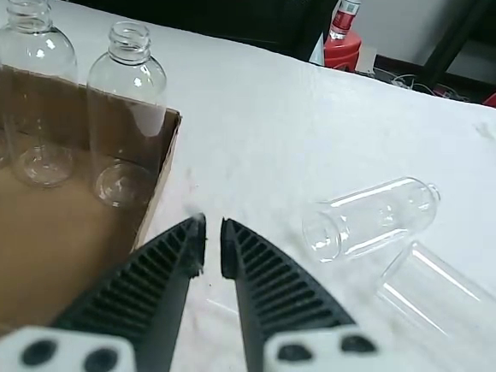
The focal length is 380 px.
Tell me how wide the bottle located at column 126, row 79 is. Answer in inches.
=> 1.7 inches
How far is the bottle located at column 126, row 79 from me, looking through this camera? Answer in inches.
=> 7.7 inches
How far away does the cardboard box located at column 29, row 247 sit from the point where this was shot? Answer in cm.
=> 21.3 centimeters
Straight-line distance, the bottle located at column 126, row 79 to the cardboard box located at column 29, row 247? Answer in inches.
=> 4.2 inches
